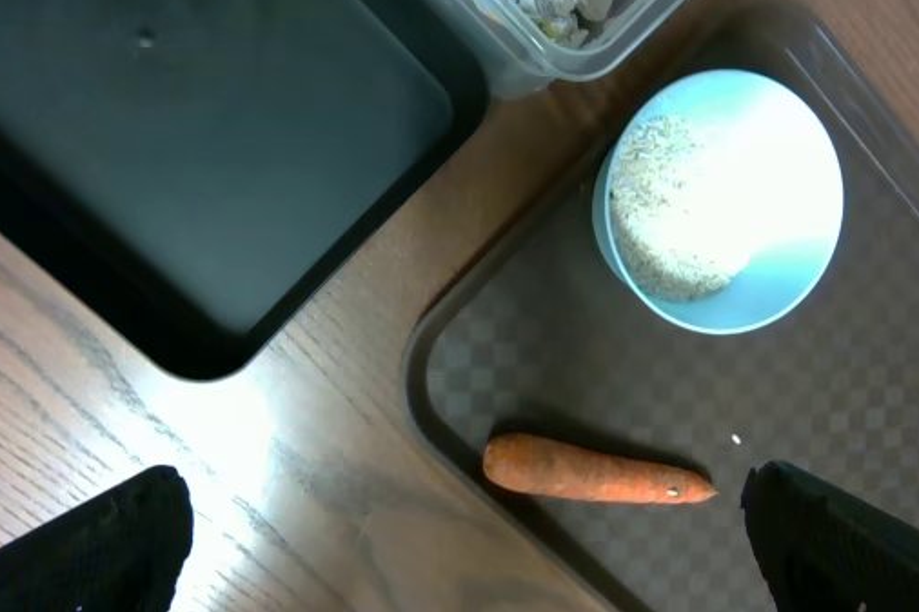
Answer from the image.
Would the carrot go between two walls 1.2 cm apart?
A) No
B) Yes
A

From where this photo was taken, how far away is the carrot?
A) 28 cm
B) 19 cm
A

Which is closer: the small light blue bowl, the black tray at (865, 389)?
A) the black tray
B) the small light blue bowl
B

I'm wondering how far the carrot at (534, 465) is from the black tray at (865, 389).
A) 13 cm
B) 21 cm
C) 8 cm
B

